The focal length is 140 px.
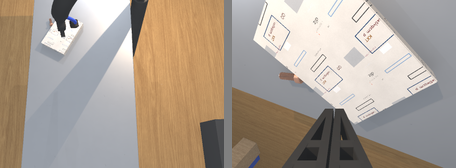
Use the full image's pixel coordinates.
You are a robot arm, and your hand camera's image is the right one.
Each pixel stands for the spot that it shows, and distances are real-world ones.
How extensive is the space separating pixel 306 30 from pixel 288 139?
2.261 meters

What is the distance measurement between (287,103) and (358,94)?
16.8 centimetres

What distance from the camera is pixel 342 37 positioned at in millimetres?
145

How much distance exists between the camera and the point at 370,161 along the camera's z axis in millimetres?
1735

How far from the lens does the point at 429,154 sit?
0.239 m

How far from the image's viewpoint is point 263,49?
21.6 cm

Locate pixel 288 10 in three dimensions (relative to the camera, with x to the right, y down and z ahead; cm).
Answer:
(-5.9, -7.9, 14.6)

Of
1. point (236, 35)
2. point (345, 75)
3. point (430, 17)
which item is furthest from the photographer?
point (236, 35)

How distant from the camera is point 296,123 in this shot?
1752 mm

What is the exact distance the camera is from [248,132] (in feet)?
7.719

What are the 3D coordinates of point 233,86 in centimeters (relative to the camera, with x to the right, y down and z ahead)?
(-24.3, 0.6, 30.1)

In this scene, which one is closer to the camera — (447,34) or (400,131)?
(447,34)

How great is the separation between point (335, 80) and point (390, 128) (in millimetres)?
133

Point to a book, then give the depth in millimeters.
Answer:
(341, 49), 153 millimeters

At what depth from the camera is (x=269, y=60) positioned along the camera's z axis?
22.5 centimetres

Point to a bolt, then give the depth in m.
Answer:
(290,77), 0.213 m

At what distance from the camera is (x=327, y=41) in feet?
0.501
